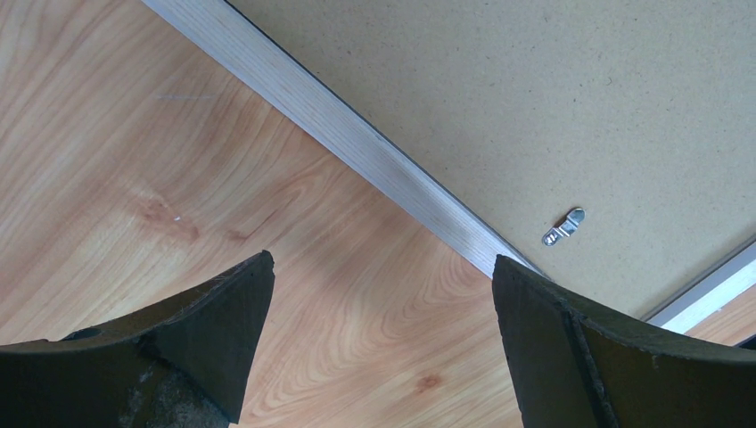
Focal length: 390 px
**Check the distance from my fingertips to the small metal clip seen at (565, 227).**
about 0.09 meters

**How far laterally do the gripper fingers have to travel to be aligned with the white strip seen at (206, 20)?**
0.06 meters left

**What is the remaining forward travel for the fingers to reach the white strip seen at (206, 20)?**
about 0.06 meters

